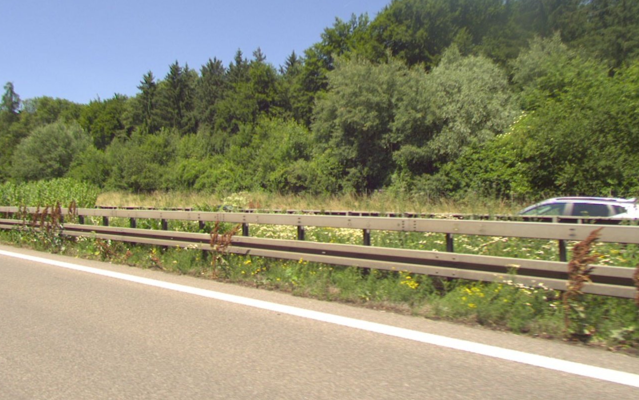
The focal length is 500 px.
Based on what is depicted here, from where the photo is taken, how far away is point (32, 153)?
249 ft

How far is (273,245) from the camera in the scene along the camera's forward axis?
8.29m

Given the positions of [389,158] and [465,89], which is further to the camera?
[389,158]

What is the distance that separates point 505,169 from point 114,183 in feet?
166

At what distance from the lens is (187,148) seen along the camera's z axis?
207 feet

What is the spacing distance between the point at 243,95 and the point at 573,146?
49.8m

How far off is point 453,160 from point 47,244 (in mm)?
33310

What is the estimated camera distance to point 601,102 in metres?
31.2

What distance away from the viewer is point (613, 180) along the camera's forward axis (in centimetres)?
3031

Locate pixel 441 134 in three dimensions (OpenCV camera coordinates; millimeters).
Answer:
(9415, -4973, 39720)

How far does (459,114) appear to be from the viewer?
37.3 metres

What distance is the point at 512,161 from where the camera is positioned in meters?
33.6

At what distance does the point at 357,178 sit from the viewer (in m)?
39.7

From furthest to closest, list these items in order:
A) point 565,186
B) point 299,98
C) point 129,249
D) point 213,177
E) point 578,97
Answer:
point 299,98 → point 213,177 → point 578,97 → point 565,186 → point 129,249

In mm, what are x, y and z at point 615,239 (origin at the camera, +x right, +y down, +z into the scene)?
(3095, 398, 5559)

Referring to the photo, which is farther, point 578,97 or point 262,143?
point 262,143

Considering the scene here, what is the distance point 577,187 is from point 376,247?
86.9 ft

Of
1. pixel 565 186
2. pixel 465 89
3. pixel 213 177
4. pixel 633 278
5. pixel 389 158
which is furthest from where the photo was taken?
pixel 213 177

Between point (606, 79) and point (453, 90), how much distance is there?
9608mm

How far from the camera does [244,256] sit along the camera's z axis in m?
9.19

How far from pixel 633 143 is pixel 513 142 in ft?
21.2

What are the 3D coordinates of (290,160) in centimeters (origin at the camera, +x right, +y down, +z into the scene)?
(-298, -388, 4982)

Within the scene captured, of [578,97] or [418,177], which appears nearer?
[578,97]
